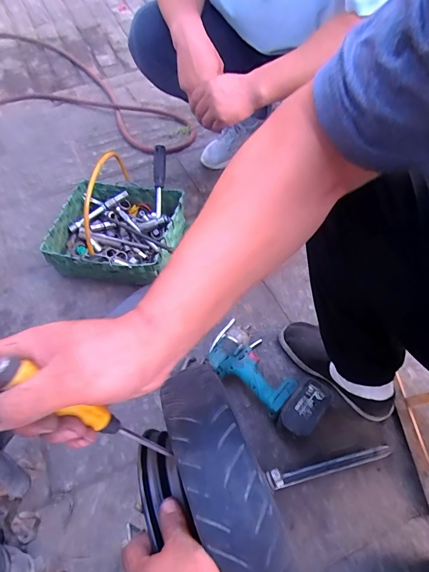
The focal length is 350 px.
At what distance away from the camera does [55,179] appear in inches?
48.31

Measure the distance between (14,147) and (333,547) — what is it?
5.067ft

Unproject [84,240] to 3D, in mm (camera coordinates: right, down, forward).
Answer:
(-357, -115, 979)

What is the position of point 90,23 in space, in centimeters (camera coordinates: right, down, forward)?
(-67.5, -139.2, 211.7)

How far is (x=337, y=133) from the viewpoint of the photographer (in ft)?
0.955

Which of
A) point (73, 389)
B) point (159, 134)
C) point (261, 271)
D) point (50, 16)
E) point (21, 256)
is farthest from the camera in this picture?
point (50, 16)

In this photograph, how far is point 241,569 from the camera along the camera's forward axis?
25.8cm

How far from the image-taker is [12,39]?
1.977 meters

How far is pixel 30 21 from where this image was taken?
6.864 ft

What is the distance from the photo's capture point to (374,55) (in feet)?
0.850

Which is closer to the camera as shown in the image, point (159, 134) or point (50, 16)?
point (159, 134)

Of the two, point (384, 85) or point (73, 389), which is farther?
point (384, 85)

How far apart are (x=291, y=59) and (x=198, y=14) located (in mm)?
261

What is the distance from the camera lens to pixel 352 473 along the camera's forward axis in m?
0.609

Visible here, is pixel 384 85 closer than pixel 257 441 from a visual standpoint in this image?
Yes

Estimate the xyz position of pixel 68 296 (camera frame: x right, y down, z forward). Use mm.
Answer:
(-380, 35, 909)

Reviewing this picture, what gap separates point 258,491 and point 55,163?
4.238 feet

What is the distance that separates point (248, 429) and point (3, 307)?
2.302 feet

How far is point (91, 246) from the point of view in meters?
0.921

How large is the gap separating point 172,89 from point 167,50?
105mm

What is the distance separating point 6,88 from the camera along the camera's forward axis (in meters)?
1.691

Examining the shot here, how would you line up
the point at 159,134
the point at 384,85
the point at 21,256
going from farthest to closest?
the point at 159,134
the point at 21,256
the point at 384,85

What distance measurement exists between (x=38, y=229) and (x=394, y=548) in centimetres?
119.3
